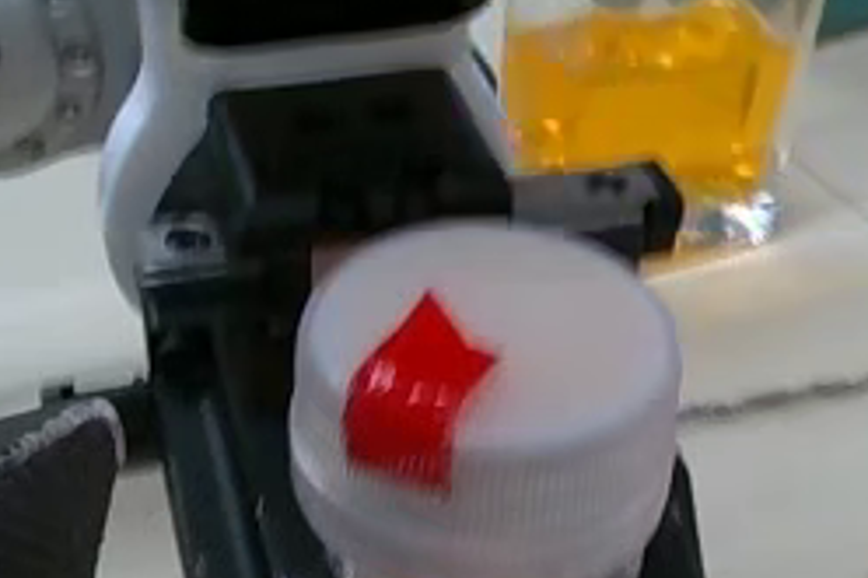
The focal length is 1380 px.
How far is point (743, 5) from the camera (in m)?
0.43
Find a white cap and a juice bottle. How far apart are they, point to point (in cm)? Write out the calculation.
White cap: pixel (547, 499), depth ≈ 11.8 cm
Juice bottle: pixel (488, 369), depth ≈ 12.0 cm
Difference in the image plane ≈ 1.2 cm
Depth difference = 12.0 - 11.8 = 0.2 cm
Total distance = √(difference in the image plane² + depth difference²) = √(1.2² + 0.2²) = 1.2 cm
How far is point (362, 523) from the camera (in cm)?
12.2
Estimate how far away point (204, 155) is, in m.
0.19
